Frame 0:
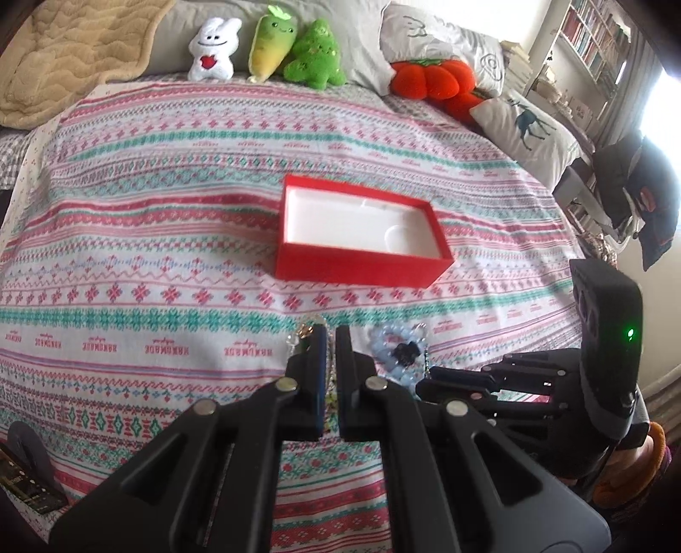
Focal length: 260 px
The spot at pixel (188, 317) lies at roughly 186 millimeters from the camera.
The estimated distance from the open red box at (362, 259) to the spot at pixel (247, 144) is 262 millimeters.
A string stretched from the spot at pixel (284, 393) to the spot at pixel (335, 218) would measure 216 millimeters.
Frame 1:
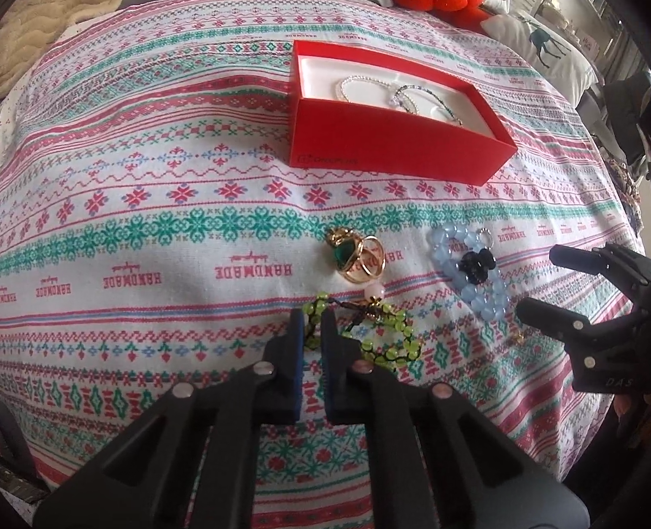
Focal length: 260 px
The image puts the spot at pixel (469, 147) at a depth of 154 millimeters.
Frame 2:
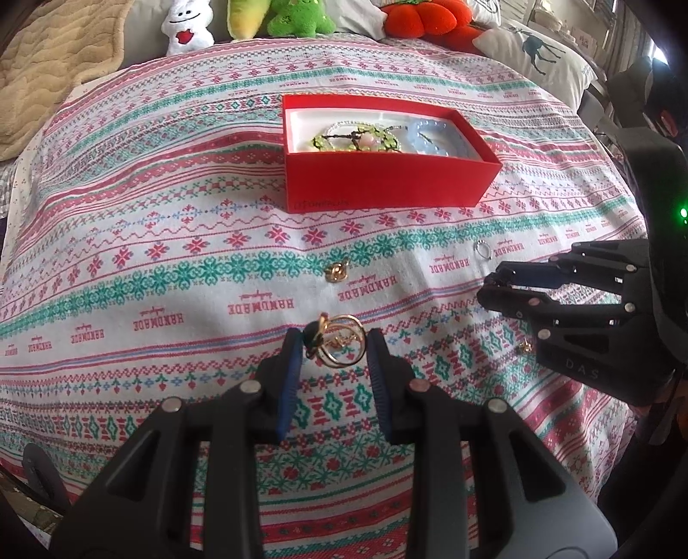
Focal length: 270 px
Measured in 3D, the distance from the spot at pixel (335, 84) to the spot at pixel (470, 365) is 368 millimeters.
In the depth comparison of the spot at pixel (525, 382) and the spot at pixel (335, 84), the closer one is the spot at pixel (525, 382).
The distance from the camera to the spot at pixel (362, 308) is 166 millimeters.
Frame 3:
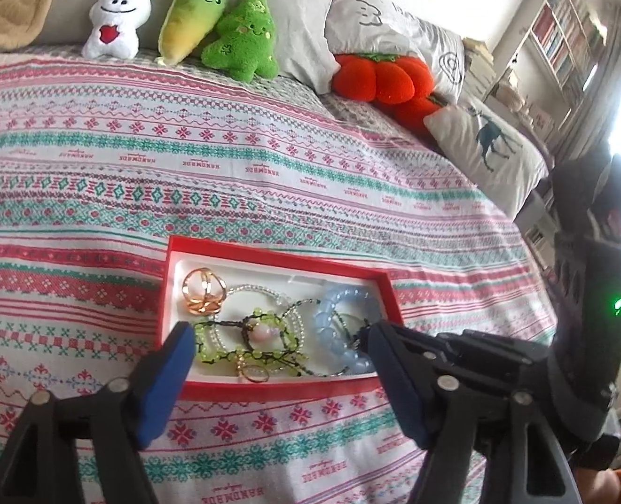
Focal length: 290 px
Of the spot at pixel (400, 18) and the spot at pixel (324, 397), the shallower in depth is the spot at pixel (324, 397).
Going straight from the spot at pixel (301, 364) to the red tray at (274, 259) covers 75 millimeters.
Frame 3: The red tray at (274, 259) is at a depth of 202 millimeters.
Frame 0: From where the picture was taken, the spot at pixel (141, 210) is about 237 millimeters away.
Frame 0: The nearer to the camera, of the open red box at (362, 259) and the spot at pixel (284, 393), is the spot at pixel (284, 393).
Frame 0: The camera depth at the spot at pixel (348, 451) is 171 millimeters.
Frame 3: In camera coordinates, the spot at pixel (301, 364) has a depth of 176 millimeters.
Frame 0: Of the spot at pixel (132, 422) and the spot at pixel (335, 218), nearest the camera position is the spot at pixel (132, 422).
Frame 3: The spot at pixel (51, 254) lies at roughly 149 millimeters from the camera.
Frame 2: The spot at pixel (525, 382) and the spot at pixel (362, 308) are 135 millimeters apart.
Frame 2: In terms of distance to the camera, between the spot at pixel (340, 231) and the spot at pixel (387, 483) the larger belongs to the spot at pixel (340, 231).
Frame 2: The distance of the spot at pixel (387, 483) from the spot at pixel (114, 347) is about 186 millimeters.
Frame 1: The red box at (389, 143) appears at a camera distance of 152 millimeters.
